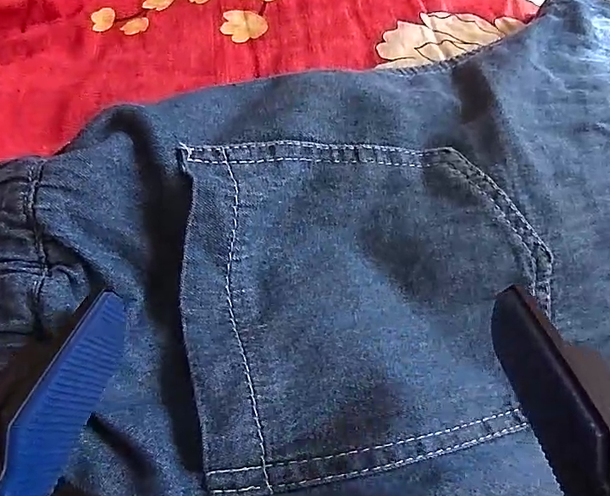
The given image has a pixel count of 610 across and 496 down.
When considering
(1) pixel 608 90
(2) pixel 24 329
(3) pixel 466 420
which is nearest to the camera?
(2) pixel 24 329

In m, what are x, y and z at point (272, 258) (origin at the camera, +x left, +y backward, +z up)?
(0.009, -0.143, -0.003)

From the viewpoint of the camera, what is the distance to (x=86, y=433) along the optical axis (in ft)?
0.347

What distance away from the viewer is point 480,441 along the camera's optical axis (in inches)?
5.37

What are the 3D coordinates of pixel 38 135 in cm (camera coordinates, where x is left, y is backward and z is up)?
(11.2, -19.5, 4.4)

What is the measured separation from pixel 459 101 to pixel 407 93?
0.82 inches

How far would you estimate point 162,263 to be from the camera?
0.130 metres

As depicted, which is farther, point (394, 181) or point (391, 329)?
point (394, 181)

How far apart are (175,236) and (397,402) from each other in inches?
2.88

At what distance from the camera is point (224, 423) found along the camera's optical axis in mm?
116

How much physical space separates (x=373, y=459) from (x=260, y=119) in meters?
0.106

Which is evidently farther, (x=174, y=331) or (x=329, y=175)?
(x=329, y=175)

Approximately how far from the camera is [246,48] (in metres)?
0.223

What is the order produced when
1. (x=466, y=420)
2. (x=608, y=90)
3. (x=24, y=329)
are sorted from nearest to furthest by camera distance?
1. (x=24, y=329)
2. (x=466, y=420)
3. (x=608, y=90)

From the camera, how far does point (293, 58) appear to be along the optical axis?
21.9cm

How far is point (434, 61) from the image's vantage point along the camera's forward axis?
0.713ft

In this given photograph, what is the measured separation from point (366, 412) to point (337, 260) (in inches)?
1.79

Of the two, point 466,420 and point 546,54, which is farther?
point 546,54

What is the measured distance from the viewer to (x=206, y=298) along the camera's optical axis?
0.129 meters

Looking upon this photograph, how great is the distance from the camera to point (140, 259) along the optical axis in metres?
0.128

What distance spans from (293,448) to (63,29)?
0.231 metres

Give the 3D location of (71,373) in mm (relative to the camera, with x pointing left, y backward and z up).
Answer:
(42, -86, -24)
